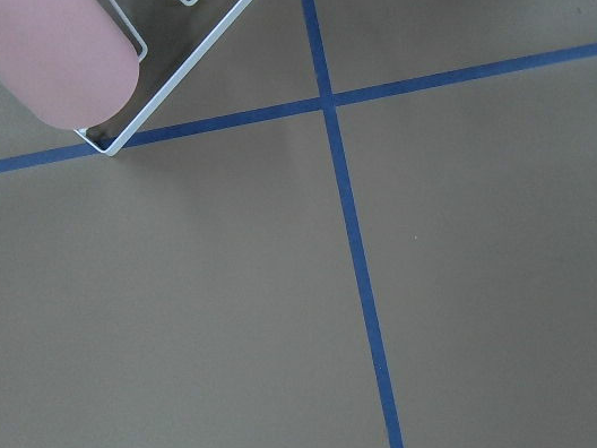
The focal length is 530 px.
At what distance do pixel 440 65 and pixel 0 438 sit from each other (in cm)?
43.5

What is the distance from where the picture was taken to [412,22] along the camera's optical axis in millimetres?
402

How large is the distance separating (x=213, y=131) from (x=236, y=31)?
0.080 metres

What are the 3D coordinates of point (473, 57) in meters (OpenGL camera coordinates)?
(0.134, 0.128, -0.399)

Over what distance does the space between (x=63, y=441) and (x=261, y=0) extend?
1.198 feet

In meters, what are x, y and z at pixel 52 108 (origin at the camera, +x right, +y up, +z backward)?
(-0.146, 0.069, -0.319)

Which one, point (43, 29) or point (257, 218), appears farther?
point (257, 218)

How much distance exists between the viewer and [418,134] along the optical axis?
15.67 inches

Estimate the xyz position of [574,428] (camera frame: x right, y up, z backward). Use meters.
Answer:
(0.206, -0.153, -0.384)

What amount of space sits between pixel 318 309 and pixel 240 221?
0.089 meters

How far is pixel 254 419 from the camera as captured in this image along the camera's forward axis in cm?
39.3

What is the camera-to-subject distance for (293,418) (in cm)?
39.2

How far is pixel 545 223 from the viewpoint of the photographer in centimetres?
39.1

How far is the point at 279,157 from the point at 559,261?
0.225 metres

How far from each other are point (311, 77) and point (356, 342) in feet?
0.669

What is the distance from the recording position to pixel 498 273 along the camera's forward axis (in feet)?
1.283

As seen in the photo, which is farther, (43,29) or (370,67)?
(370,67)

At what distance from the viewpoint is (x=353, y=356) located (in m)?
0.392

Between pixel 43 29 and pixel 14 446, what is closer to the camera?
pixel 43 29

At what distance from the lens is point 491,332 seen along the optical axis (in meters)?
0.389

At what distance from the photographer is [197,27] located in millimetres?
406
